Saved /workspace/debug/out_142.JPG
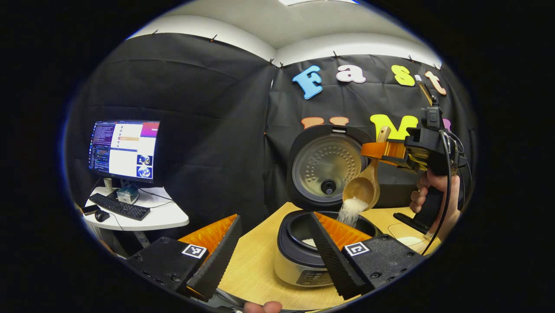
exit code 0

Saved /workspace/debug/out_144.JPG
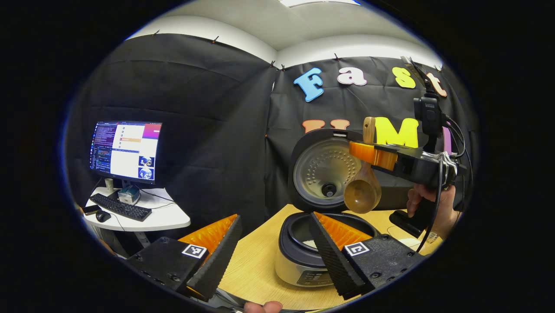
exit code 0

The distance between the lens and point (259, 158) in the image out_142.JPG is 96.7 cm.
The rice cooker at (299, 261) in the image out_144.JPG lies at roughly 14.9 cm from the camera.
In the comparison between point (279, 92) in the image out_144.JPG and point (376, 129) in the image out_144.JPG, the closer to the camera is point (376, 129) in the image out_144.JPG.
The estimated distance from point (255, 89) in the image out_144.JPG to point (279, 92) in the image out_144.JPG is 22.5 cm.
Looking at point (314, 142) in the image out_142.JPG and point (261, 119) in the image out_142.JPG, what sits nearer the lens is point (314, 142) in the image out_142.JPG.
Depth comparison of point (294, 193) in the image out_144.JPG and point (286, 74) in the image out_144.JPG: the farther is point (286, 74) in the image out_144.JPG.
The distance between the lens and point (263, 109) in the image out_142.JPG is 100.9 cm.
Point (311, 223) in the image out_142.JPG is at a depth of 13.1 cm.
